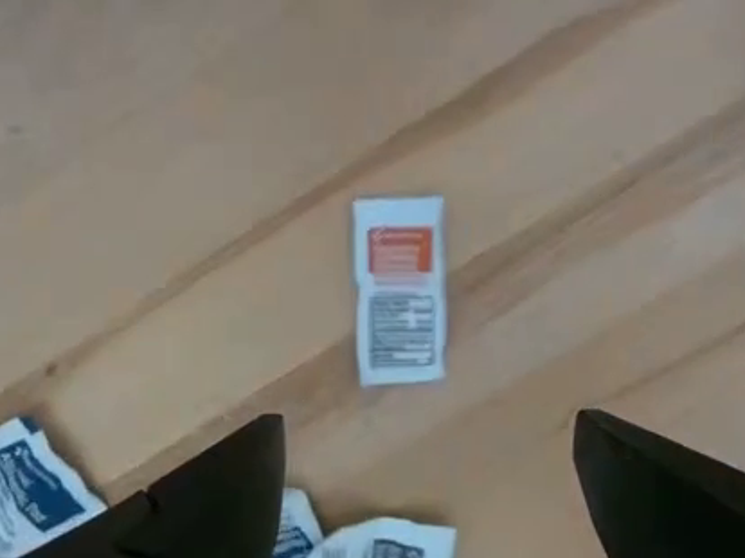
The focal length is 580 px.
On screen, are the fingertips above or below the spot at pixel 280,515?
Above

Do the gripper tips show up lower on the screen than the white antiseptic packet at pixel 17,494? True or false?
False

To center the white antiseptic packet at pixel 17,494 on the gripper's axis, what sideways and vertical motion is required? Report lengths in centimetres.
13.6cm to the left; 6.9cm down

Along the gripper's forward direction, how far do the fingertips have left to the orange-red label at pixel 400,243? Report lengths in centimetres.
~9.2cm

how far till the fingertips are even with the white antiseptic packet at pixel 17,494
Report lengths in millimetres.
~75mm

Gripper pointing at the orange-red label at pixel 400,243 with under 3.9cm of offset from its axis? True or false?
True

